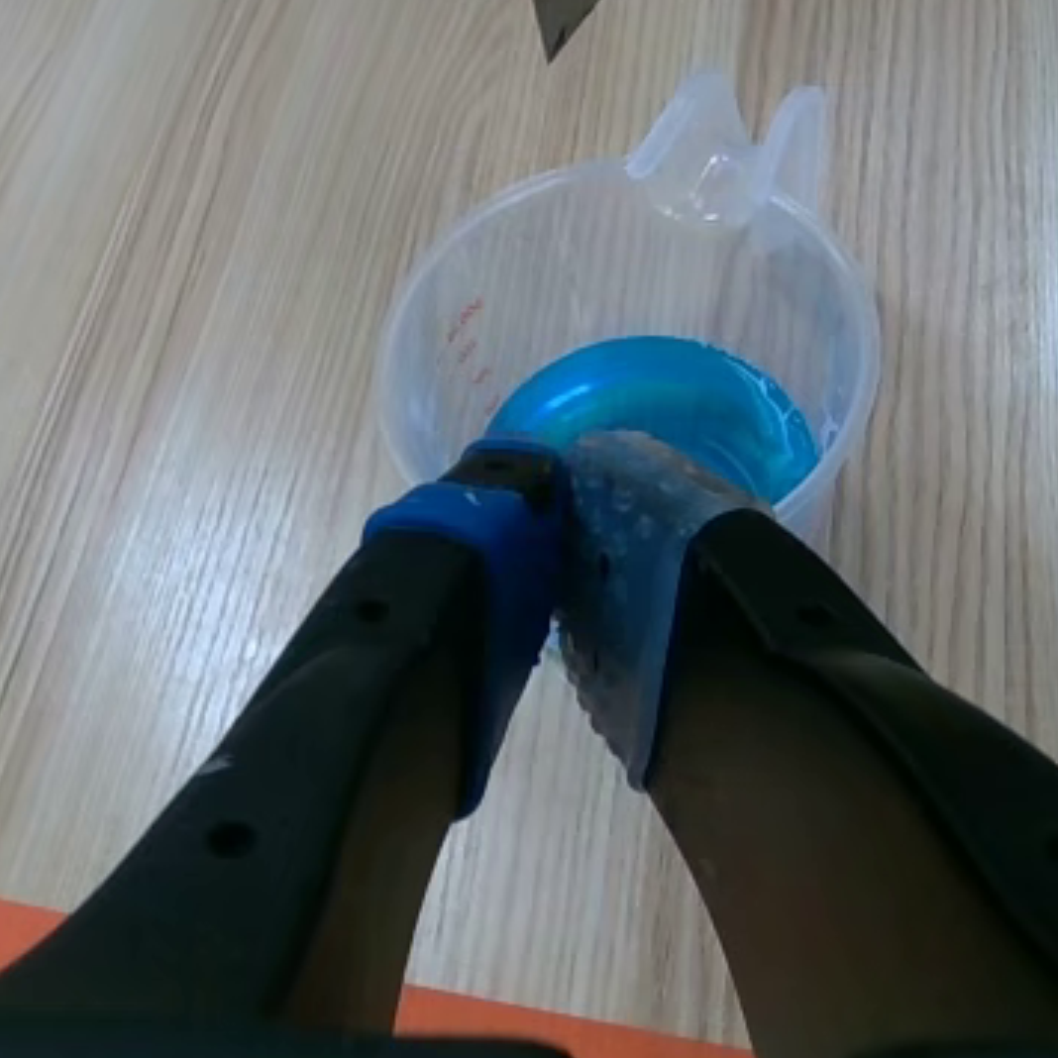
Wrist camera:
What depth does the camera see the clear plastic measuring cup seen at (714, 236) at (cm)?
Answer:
Roughly 23.7cm.
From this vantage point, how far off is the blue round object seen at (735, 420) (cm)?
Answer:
Roughly 26.0cm.
